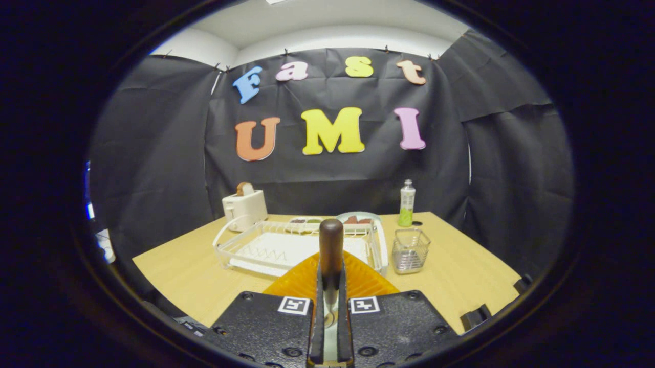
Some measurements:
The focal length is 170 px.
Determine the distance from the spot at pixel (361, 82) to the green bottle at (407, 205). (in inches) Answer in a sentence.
The real-world distance between the spot at pixel (361, 82) and the green bottle at (407, 205) is approximately 36.1 in.
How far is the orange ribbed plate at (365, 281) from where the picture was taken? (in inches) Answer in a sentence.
From where the picture was taken, the orange ribbed plate at (365, 281) is about 3.5 in away.
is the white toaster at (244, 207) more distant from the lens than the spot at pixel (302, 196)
no
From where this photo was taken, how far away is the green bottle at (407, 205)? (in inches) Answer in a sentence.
Along the camera's viewing axis, the green bottle at (407, 205) is 24.4 in out.
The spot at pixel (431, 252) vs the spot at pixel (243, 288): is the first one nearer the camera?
no
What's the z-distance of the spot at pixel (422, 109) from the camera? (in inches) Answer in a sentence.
The spot at pixel (422, 109) appears at a camera distance of 32.3 in.
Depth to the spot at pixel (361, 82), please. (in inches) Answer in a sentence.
Seen from the camera, the spot at pixel (361, 82) lies at a depth of 33.8 in.
